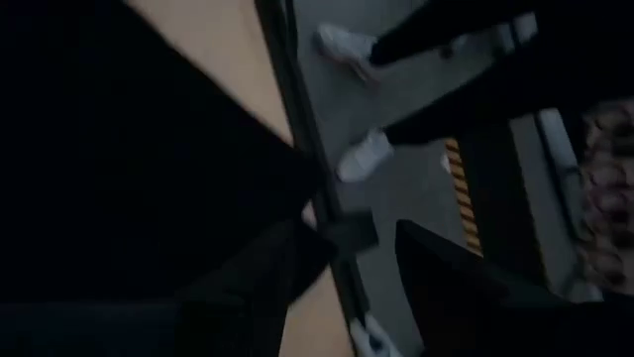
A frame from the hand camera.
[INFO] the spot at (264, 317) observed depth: 70 millimetres
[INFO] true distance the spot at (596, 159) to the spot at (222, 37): 2036 millimetres
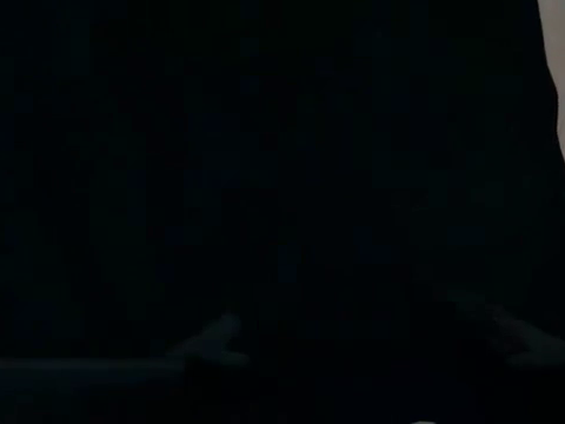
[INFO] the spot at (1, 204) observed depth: 202 millimetres
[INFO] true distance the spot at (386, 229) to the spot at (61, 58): 184 millimetres
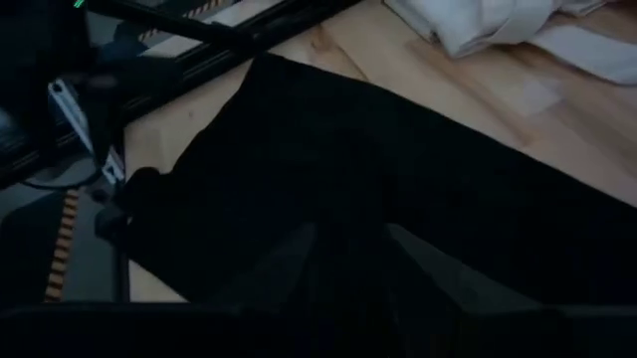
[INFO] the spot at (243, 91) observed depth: 444 millimetres
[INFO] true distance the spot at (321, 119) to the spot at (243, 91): 136 millimetres
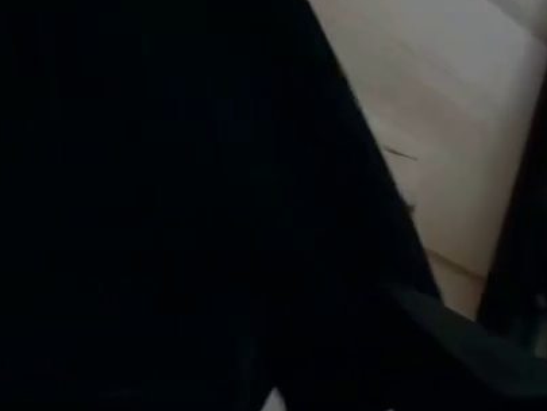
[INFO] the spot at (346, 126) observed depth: 189 millimetres
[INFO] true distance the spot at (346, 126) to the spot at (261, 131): 37 millimetres
